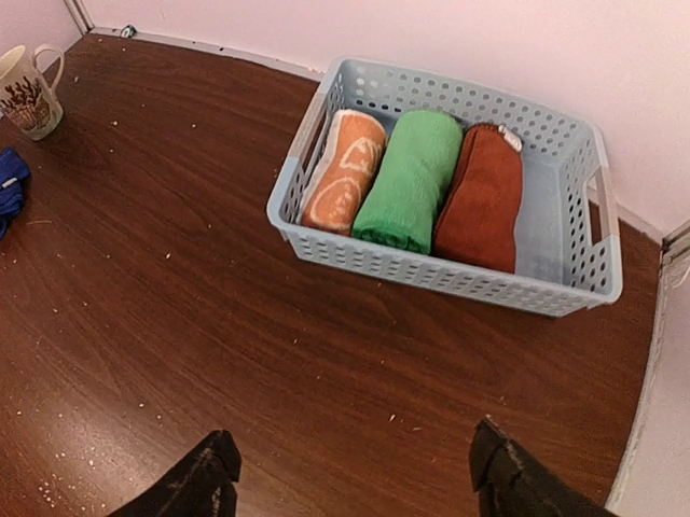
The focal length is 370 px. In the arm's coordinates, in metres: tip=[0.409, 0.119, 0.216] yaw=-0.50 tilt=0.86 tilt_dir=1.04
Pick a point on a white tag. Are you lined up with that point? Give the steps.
White tag: pixel (513, 140)
Spot straight below the gripper: (349, 431)
Gap right in the picture ≈ 0.158 m
Gap up in the picture ≈ 0.240 m
Picture right, in the arm's axes = (cos(yaw), sin(yaw)) = (cos(-0.50), sin(-0.50)) = (0.878, -0.479)
Picture up, in the arm's axes = (-sin(yaw), cos(yaw)) = (0.479, 0.878)
Move = gap right × picture right + gap up × picture up = 0.158 × (0.878, -0.479) + 0.240 × (0.479, 0.878) = (0.254, 0.135) m
Goal = tip + move = (0.409, 0.119) + (0.254, 0.135) = (0.663, 0.254) m
Length of the move = √(0.254² + 0.135²) = 0.288 m
Lined up (within 0.02 m)? 0.288 ≥ 0.02, so no
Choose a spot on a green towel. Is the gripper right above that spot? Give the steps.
Green towel: pixel (399, 212)
Spot straight below the gripper: (349, 431)
Gap right in the picture ≈ 0.039 m
Gap up in the picture ≈ 0.157 m
Picture right, in the arm's axes = (cos(yaw), sin(yaw)) = (cos(-0.50), sin(-0.50)) = (0.878, -0.479)
Picture up, in the arm's axes = (-sin(yaw), cos(yaw)) = (0.479, 0.878)
Move = gap right × picture right + gap up × picture up = 0.039 × (0.878, -0.479) + 0.157 × (0.479, 0.878) = (0.109, 0.119) m
Goal = tip + move = (0.409, 0.119) + (0.109, 0.119) = (0.518, 0.238) m
Length of the move = √(0.109² + 0.119²) = 0.161 m
Lined up (within 0.02 m)? 0.161 ≥ 0.02, so no
